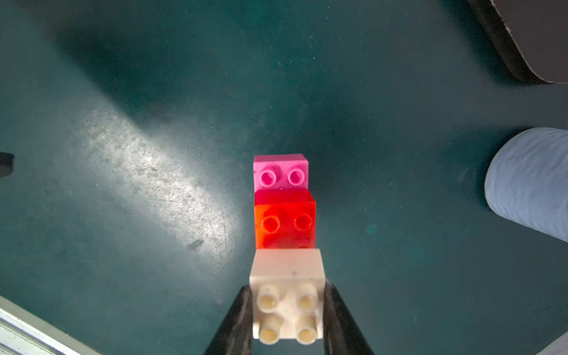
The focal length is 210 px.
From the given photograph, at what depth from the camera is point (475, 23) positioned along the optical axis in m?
0.21

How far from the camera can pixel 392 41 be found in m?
0.21

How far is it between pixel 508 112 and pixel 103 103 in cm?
41.9

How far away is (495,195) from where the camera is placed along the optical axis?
0.780 feet

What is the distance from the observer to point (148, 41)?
185mm

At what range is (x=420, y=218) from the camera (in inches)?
10.28

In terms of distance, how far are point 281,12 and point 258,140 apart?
0.11 meters

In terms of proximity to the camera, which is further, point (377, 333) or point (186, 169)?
point (377, 333)

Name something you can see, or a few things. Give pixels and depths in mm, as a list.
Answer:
- light blue mug (533,182): 207 mm
- cream brick (287,281): 87 mm
- pink brick (281,172): 123 mm

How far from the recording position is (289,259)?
0.318 feet

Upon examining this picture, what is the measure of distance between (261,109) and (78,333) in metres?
0.33

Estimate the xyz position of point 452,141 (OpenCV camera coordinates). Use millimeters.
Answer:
(189, -38, 240)

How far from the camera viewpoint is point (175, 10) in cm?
18.2

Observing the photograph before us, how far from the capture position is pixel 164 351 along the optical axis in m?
0.27

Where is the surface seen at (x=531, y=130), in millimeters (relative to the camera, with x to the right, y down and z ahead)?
(267, -47, 232)

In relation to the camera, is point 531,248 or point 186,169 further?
point 531,248

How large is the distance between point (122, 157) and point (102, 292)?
0.498 ft

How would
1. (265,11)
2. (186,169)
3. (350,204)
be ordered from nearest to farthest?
(265,11) → (186,169) → (350,204)
